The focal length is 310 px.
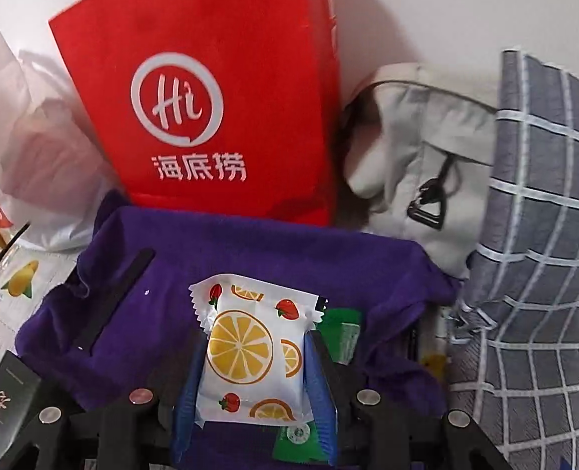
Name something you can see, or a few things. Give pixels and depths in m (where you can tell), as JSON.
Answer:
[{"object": "beige bag", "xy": [414, 160], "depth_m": 0.231}, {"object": "loose strap", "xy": [114, 300], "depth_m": 0.270}, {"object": "dark booklet", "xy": [4, 413]}, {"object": "purple cloth", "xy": [159, 330], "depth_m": 0.246}]

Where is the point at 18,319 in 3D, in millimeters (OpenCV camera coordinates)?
(-334, 98, 261)

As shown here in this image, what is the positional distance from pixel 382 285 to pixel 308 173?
0.108 m

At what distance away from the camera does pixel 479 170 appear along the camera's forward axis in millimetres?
196

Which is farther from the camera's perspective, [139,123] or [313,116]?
[139,123]

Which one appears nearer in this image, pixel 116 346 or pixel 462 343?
pixel 462 343

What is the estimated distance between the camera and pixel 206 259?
0.297 metres

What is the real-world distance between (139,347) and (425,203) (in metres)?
0.272

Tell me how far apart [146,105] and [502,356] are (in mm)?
354

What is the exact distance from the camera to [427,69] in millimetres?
182

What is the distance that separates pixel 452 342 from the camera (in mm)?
211

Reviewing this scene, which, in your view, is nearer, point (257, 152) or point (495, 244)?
point (495, 244)

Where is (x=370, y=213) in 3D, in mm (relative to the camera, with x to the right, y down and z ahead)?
(78, -21, 291)

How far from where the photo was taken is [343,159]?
0.276m

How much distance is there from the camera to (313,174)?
0.807ft

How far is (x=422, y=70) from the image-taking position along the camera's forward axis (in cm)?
18.3

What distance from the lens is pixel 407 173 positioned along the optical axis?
0.241 meters

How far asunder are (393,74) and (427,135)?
5.1cm
